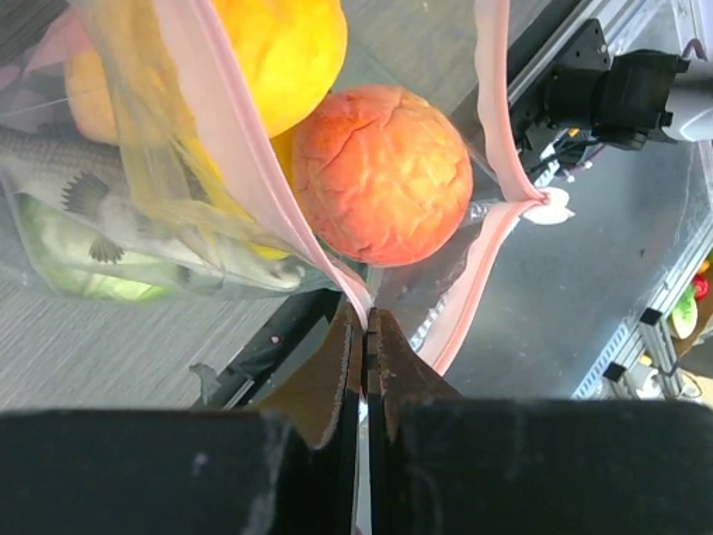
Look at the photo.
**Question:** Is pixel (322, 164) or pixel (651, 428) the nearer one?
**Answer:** pixel (651, 428)

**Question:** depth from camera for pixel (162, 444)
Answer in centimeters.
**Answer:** 3.3

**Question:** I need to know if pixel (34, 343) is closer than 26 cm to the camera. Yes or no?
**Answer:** No

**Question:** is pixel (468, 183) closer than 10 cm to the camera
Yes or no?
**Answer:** No

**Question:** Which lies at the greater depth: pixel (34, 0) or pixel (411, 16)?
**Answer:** pixel (411, 16)

